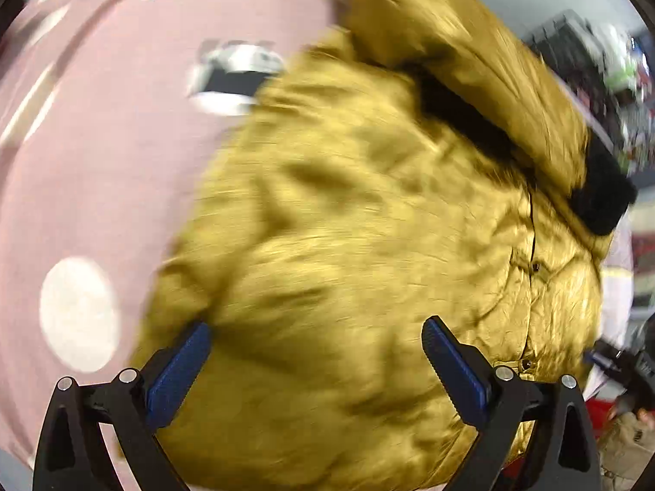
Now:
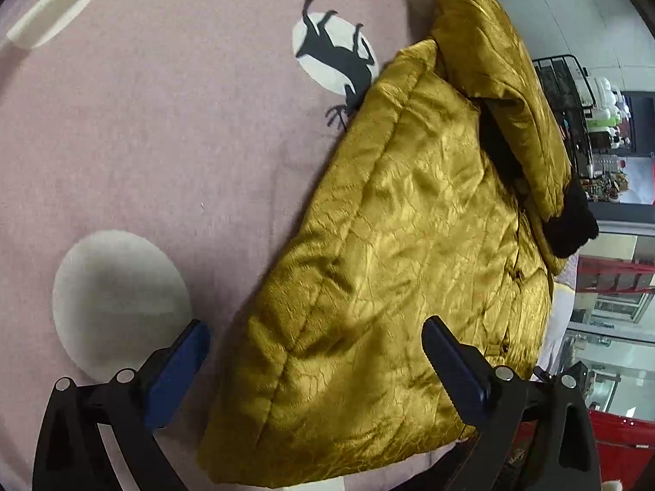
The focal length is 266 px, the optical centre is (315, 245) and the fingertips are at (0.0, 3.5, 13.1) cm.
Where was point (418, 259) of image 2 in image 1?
[338, 266]
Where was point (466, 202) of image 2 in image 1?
[421, 189]
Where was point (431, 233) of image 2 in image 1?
[356, 232]
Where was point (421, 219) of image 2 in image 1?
[327, 218]
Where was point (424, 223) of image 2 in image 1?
[336, 222]
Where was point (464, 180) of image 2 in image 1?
[399, 163]
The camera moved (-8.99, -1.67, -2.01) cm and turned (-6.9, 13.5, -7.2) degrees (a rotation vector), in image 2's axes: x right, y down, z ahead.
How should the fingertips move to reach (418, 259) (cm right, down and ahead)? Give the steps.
Match in image 1: (338, 266)
Lens distortion: small
Corrected for the turn = (338, 266) rotated by (6.9, -13.5, 7.2) degrees = (274, 233)
Disparity in x = 274 - 418 = -144 px
Pixels from centre = 274 - 315 = -41 px
Depth = (focal length · move right - pixels from centre · move ahead) / disparity = (266 · (-8.99) - (-41) · (-2.01)) / (-144) = (-2391.34 - 82.41) / (-144) = -2473.75 / (-144) = 17.2 cm
Right of the camera ≈ 7.0 cm
Down from the camera ≈ 1.0 cm
Offset = (right, down, depth) - fingertips = (7.0, 1.0, 17.2) - (0.0, 3.5, 13.1) = (7.0, -2.5, 4.1) cm
Would the fingertips close on that exact spot? no
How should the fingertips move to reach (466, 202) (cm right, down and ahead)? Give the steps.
Match in image 1: (421, 189)
Lens distortion: too large to triangulate
Depth ≈ 18.9 cm
Right of the camera ≈ 12.2 cm
Down from the camera ≈ -3.5 cm
Offset = (right, down, depth) - fingertips = (12.2, -3.5, 18.9) - (0.0, 3.5, 13.1) = (12.2, -7.0, 5.8) cm
Would the fingertips close on that exact spot? no
